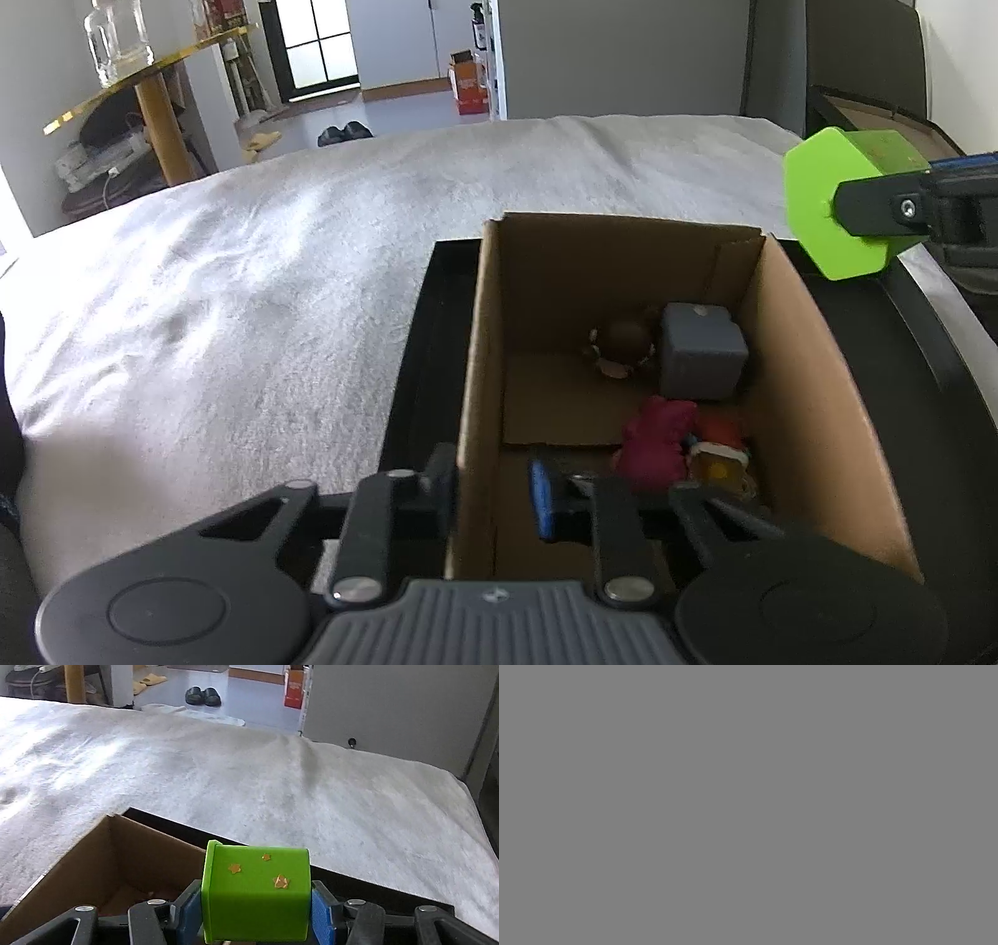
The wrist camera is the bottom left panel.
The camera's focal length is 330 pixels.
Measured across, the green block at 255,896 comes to 0.040 metres.
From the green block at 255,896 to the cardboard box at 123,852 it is 0.194 metres.
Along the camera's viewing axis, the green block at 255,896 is 0.116 metres out.
